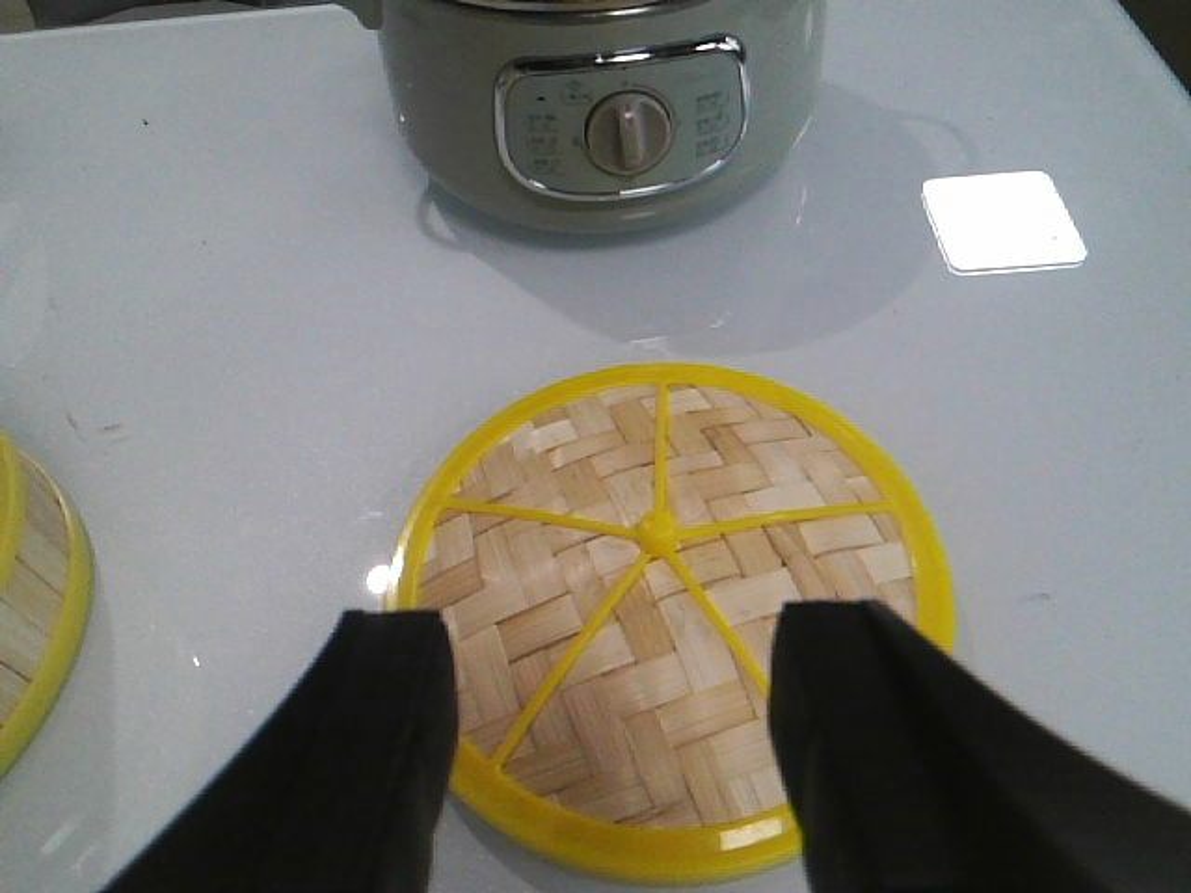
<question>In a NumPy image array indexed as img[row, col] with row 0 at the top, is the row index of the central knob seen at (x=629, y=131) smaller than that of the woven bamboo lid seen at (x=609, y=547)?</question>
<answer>yes</answer>
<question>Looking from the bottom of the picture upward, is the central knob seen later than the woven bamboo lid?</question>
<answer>yes</answer>
